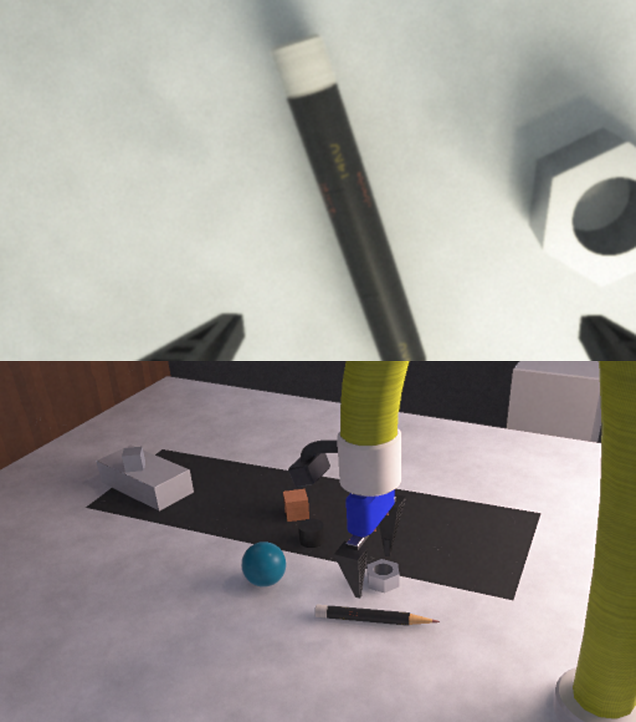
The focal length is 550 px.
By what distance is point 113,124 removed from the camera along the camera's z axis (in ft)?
0.60

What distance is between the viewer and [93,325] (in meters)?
0.21

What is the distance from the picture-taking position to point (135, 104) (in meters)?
0.18

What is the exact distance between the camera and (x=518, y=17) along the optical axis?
0.506ft

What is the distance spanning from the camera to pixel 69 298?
204 millimetres

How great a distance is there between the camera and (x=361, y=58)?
0.542ft

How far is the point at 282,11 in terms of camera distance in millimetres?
165

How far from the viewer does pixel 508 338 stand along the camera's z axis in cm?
18.4
